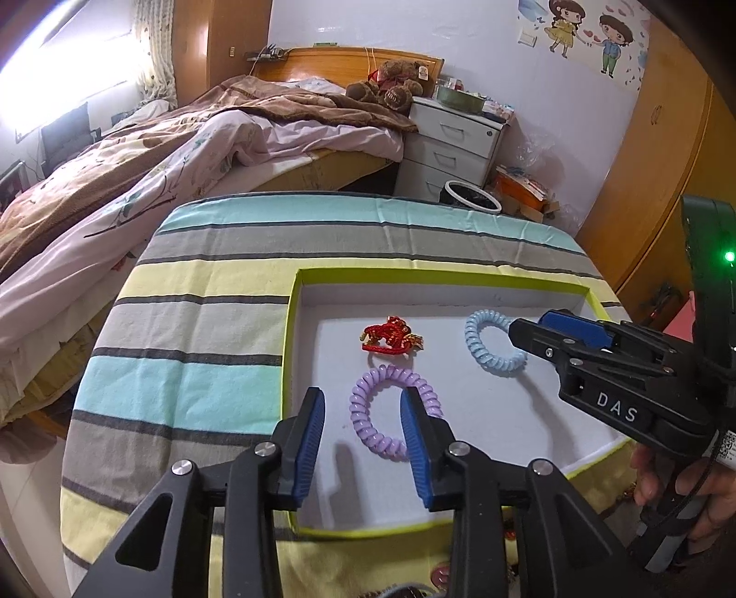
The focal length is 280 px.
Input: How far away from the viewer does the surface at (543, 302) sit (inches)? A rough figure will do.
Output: Roughly 9 in
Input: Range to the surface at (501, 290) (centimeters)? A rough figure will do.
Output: Roughly 21 cm
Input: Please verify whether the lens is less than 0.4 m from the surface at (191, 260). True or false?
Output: True
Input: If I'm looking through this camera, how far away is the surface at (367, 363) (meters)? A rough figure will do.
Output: Roughly 0.17 m
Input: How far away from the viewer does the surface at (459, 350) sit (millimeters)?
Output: Roughly 189 mm
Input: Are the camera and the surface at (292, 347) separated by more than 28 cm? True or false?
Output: False
